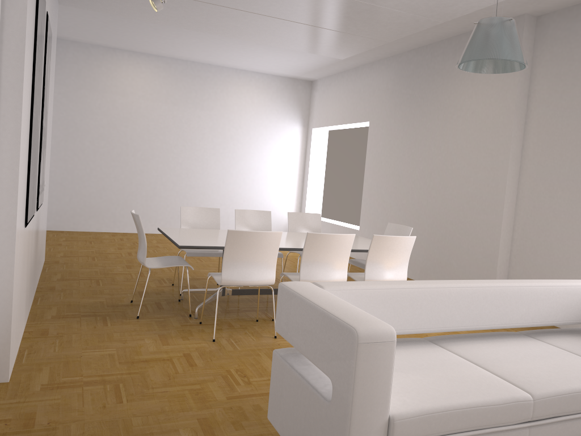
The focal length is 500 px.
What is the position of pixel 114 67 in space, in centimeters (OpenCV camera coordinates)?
(-333, -264, 953)

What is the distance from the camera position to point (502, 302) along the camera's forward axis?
2.98 meters

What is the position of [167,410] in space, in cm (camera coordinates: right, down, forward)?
(-70, 116, 288)

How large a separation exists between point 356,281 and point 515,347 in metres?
1.02

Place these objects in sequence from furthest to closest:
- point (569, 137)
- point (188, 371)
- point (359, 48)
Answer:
point (359, 48) → point (569, 137) → point (188, 371)

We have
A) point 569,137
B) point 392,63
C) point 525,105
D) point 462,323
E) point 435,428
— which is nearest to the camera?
point 435,428

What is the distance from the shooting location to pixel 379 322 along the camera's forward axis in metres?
1.98

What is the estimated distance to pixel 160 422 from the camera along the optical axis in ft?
9.00

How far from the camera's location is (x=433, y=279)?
23.3ft

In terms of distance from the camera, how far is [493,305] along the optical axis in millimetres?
2946

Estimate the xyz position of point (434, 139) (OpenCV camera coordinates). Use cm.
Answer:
(207, -97, 724)

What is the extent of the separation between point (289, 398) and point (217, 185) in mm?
8389

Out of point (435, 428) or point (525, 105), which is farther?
point (525, 105)

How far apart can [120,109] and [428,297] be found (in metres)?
8.29

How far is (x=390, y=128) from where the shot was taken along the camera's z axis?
8.26 metres

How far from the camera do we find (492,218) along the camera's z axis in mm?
6157

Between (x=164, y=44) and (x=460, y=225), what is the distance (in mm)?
5879

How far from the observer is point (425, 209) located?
7343 mm

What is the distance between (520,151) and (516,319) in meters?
3.58

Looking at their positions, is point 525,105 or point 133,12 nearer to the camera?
point 525,105

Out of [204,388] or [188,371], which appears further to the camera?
[188,371]

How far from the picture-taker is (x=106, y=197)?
9.69m

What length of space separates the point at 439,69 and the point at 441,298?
523 centimetres
